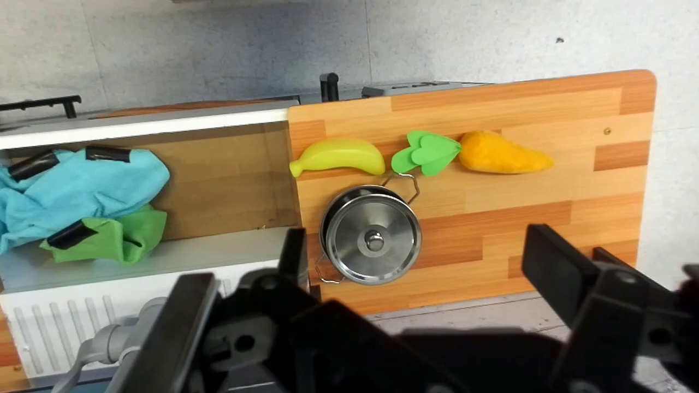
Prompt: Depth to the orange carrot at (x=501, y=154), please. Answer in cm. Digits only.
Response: 39.8

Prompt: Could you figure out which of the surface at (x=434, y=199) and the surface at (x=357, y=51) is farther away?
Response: surface at (x=357, y=51)

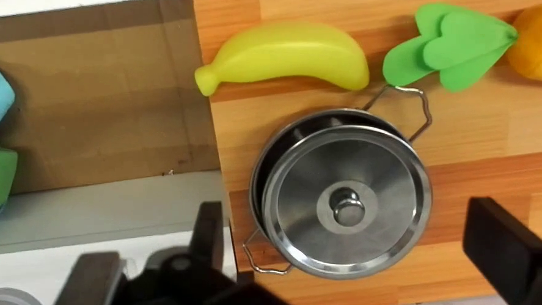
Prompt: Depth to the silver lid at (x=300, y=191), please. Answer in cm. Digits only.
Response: 26.2

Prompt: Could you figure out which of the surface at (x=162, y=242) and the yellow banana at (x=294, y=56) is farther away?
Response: surface at (x=162, y=242)

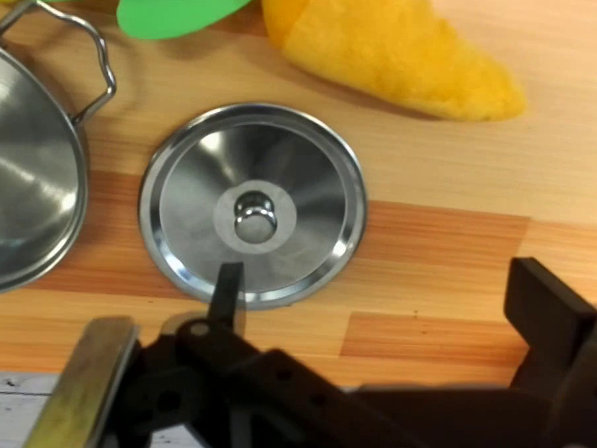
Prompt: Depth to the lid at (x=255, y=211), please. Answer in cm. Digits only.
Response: 21.1

